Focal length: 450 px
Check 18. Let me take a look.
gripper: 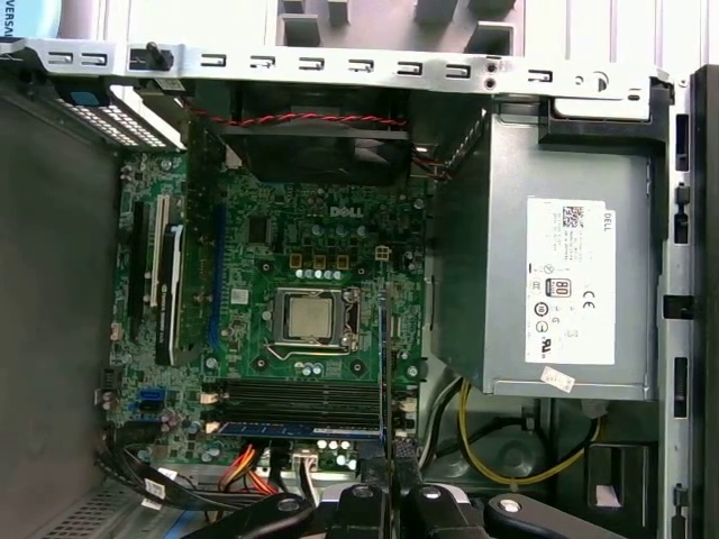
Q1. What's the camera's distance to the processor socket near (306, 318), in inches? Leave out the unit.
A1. 13.5

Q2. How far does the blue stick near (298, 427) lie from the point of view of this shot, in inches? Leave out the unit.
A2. 13.1

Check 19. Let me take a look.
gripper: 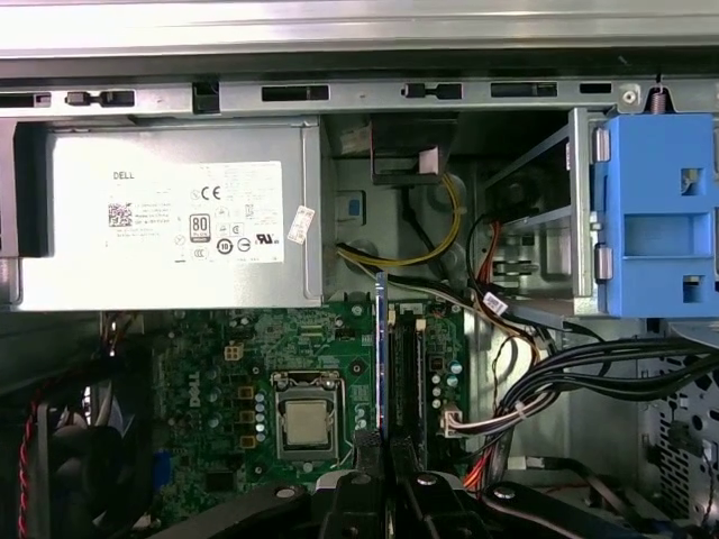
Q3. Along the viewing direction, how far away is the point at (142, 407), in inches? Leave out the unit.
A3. 10.7

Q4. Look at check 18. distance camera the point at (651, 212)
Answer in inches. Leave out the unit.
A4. 8.3

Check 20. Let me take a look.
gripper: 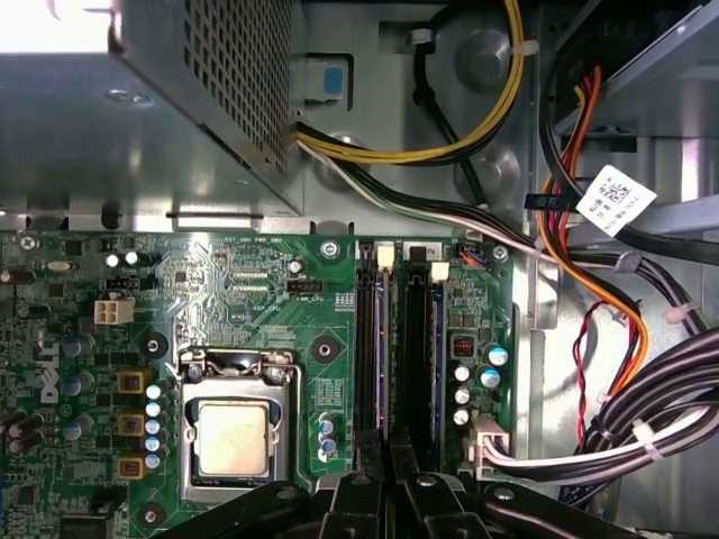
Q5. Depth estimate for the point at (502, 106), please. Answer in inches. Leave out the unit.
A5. 6.1

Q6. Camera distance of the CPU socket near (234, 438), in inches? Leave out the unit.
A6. 7.3

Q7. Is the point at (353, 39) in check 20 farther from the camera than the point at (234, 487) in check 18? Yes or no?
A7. No

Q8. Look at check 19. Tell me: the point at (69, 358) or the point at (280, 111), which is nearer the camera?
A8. point at (280, 111)

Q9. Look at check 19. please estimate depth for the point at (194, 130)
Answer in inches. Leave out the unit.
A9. 7.3

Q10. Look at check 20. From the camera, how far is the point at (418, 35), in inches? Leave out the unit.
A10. 7.7

